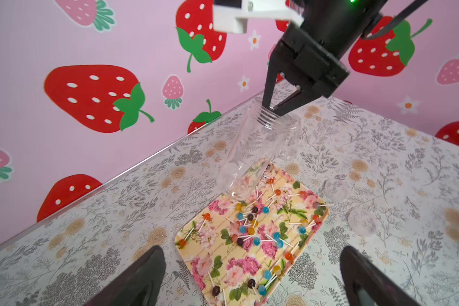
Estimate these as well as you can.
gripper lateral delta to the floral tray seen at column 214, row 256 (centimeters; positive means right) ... -8.0
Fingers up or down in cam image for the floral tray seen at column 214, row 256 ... down
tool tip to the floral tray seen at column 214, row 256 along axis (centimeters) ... 17.5
